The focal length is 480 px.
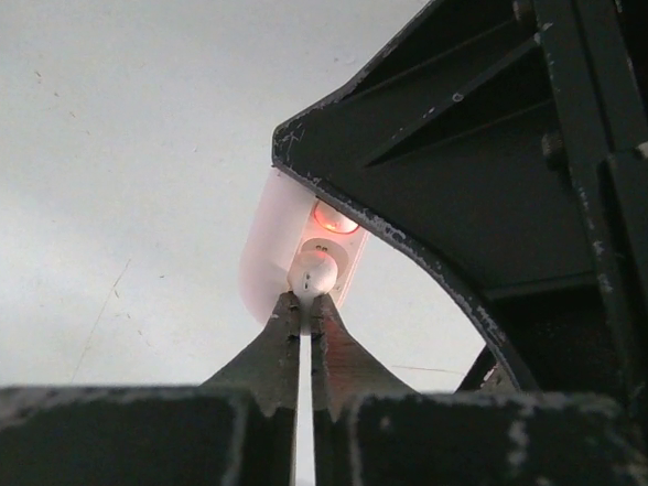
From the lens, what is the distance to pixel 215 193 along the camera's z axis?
350mm

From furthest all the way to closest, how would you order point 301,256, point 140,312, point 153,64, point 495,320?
point 140,312 → point 153,64 → point 301,256 → point 495,320

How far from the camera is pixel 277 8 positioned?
33.2 centimetres

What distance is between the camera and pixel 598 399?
0.116ft

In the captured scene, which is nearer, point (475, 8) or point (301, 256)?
point (475, 8)

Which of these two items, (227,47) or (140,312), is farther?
(140,312)

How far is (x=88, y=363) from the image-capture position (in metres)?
0.352

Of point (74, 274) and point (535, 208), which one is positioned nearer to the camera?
point (535, 208)

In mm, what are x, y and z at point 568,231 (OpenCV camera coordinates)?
(39, -2, 76)

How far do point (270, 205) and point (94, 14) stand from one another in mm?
254

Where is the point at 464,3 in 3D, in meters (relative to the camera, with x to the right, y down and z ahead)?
(0.028, -0.048, 0.096)

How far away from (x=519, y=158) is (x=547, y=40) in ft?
0.069

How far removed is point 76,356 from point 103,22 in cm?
23.7

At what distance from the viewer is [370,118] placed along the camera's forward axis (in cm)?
11.4

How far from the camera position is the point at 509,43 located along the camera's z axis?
0.097 m

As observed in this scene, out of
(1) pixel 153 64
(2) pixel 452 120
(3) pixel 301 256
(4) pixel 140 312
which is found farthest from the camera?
(4) pixel 140 312

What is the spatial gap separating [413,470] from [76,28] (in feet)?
1.165

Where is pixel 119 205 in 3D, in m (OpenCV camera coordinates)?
(-0.146, -0.027, 0.334)

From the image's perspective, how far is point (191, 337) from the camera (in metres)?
0.368

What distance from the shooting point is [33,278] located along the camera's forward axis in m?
0.329

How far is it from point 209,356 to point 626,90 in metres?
0.356

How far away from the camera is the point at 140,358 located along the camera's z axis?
0.362 m

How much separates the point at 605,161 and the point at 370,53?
32.4cm
